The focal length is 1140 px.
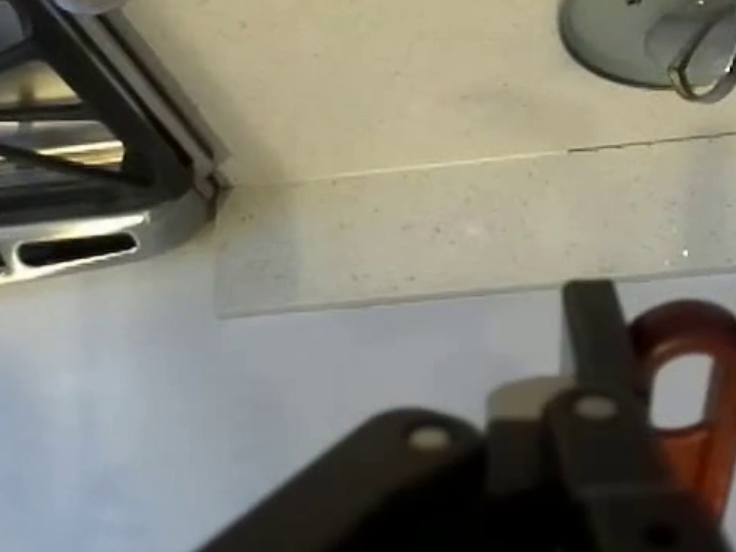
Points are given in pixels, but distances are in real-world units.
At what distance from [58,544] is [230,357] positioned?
0.169 metres

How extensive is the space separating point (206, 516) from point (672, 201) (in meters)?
0.386

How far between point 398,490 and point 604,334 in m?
0.047

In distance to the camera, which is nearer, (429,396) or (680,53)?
(680,53)

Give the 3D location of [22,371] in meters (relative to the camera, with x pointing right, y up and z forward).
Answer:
(-0.250, -0.069, 0.864)

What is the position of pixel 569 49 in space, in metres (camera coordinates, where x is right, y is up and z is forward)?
(0.127, 0.142, 0.703)

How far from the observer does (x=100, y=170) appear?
2.617 feet

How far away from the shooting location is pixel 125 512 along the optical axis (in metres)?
0.803

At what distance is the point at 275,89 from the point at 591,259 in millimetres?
245

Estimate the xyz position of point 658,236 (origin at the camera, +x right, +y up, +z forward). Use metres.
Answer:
(0.203, 0.028, 0.781)

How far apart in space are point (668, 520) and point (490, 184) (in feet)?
2.406

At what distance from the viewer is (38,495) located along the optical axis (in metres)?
0.823

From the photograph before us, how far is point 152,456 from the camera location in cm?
81.4

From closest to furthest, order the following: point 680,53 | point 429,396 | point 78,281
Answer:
1. point 680,53
2. point 429,396
3. point 78,281

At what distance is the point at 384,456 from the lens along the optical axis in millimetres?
116

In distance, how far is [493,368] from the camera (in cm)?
78.2

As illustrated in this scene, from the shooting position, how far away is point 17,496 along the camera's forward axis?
82.8cm

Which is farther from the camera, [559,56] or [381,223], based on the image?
[381,223]

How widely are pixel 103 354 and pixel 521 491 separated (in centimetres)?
76.2

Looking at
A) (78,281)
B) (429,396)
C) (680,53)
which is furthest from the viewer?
(78,281)

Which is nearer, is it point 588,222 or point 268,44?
point 268,44

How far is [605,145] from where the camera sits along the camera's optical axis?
0.823m

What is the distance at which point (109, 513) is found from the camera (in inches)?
31.72
